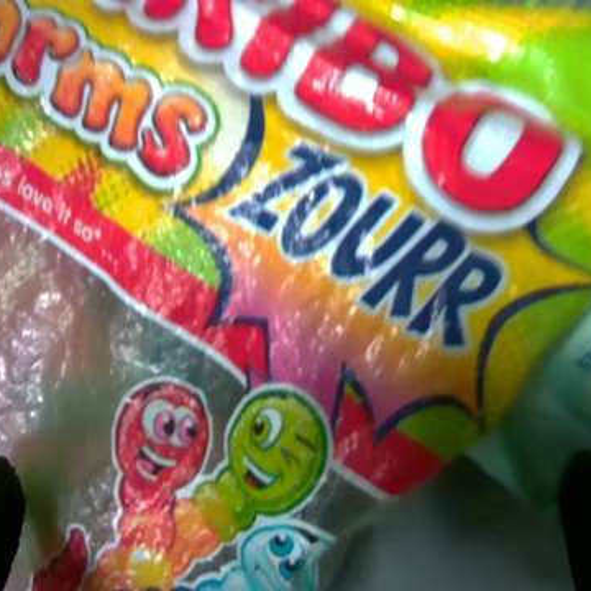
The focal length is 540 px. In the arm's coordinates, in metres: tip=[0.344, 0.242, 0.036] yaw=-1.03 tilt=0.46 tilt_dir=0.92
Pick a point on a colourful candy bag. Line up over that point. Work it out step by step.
Colourful candy bag: at (222, 260)
Going straight down, the gripper lands at: (290, 485)
Gap right in the image ≈ -0.008 m
Gap up in the image ≈ 0.040 m
Image right, in the arm's axes = (cos(yaw), sin(yaw)) = (cos(-1.03), sin(-1.03)) = (0.515, -0.857)
Image up, in the arm's axes = (-sin(yaw), cos(yaw)) = (0.857, 0.515)
Move = gap right * image right + gap up * image up = -0.008 * (0.515, -0.857) + 0.040 * (0.857, 0.515) = (0.030, 0.027) m
Goal = tip + move = (0.344, 0.242) + (0.030, 0.027) = (0.374, 0.269) m
Length of the move = sqrt(0.030^2 + 0.027^2) = 0.040 m
Lined up already (within 0.02 m)? 0.040 >= 0.02, so no
